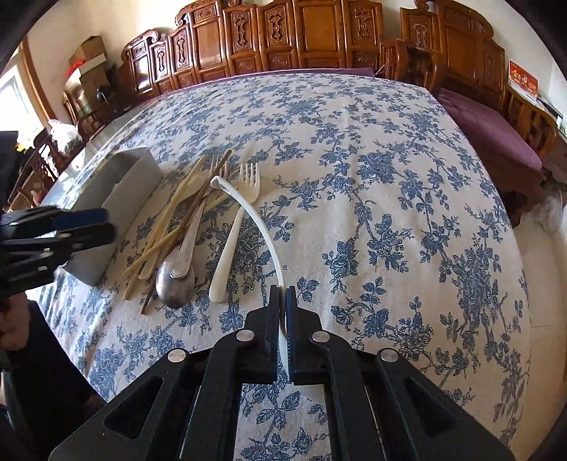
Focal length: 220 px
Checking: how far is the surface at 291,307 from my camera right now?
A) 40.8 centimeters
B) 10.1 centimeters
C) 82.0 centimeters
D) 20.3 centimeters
B

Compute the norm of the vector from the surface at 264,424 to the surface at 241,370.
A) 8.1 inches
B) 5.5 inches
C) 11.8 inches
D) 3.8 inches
D

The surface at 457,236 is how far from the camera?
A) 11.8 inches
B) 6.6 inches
B

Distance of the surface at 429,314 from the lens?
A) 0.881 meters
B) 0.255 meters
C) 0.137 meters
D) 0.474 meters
C

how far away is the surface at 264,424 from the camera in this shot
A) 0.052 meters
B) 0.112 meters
B

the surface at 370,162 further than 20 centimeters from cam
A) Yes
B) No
A

